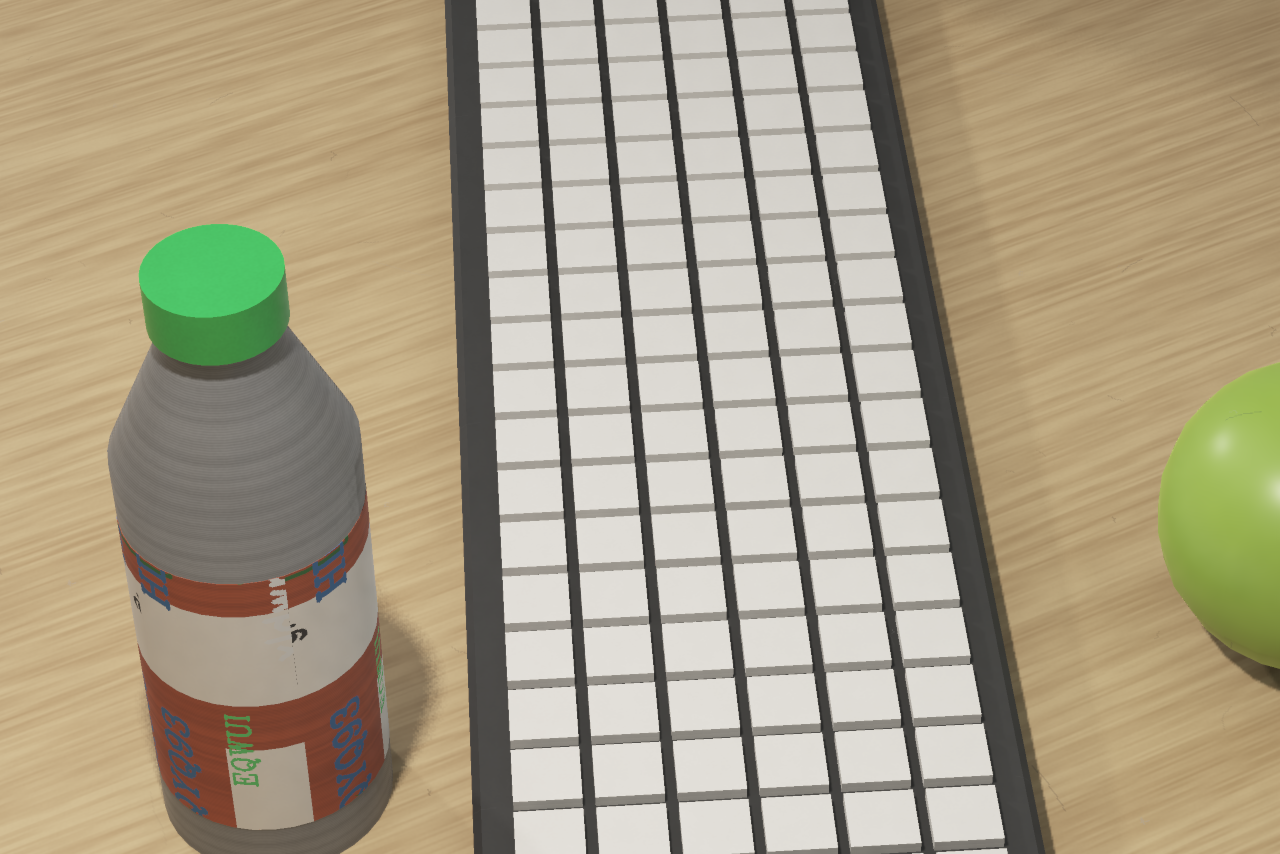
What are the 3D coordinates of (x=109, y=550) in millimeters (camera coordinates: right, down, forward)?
(-136, 32, 847)

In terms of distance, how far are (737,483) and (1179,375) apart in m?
0.14

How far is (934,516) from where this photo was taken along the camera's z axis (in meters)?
0.83

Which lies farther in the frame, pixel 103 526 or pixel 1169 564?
pixel 103 526

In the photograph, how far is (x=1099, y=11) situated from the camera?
1014 mm

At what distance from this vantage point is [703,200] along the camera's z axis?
0.92 meters

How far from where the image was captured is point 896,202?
3.034 feet

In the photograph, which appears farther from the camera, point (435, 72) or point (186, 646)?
point (435, 72)

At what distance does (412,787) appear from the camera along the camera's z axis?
78.7 cm

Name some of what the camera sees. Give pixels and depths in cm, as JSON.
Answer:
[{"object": "keyboard", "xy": [712, 446], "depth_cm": 85.2}]

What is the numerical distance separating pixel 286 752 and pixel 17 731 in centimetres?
9.3

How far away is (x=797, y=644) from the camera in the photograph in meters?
0.80

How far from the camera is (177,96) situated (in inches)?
38.90

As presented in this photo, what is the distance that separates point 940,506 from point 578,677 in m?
0.11

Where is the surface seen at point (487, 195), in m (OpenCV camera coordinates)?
(-0.043, -0.065, 0.925)

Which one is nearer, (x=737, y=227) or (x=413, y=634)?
(x=413, y=634)

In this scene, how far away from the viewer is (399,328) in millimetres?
909

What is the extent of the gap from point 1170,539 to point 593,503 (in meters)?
0.14
